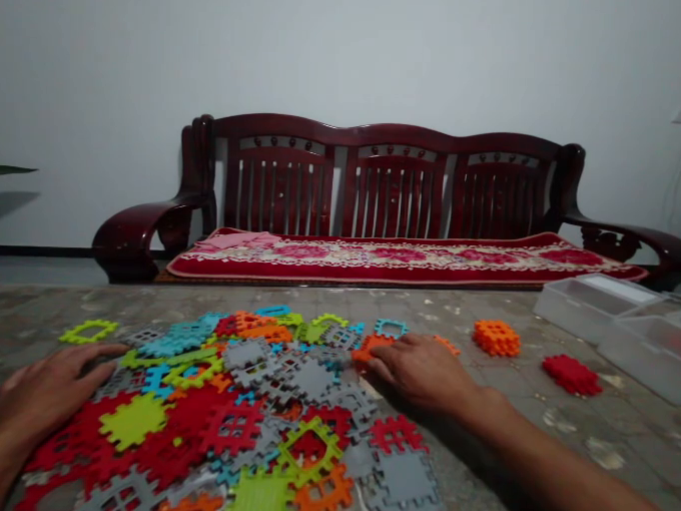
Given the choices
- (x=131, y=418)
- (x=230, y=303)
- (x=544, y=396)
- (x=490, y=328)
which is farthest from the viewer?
(x=230, y=303)

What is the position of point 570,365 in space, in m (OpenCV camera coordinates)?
(0.322, 0.202, 0.458)

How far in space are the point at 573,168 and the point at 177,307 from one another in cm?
169.1

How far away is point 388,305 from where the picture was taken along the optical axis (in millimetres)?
609

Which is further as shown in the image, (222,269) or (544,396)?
(222,269)

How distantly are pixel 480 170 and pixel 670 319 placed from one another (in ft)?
3.62

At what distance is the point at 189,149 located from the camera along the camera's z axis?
3.986 feet

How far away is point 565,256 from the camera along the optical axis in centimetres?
130.8

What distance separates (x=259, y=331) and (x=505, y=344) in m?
0.36

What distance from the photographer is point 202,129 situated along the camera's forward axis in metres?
1.15

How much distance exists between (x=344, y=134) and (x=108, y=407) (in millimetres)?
1277

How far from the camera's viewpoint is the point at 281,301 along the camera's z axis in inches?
23.78

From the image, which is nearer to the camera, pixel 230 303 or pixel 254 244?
pixel 230 303

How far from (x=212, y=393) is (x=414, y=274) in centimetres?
72.7

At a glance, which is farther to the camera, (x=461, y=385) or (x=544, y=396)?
(x=544, y=396)

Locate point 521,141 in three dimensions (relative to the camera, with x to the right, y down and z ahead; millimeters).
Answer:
(830, -689, 1337)

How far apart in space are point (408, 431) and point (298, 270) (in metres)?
0.65

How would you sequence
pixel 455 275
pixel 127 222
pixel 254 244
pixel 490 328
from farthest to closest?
pixel 254 244, pixel 455 275, pixel 127 222, pixel 490 328

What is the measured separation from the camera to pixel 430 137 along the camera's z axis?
1282 millimetres

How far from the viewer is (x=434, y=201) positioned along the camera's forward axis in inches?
56.01

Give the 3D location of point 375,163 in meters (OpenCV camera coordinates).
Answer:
(0.156, -0.543, 1.330)

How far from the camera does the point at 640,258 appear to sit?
43.58 inches

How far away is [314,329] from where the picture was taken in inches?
20.31
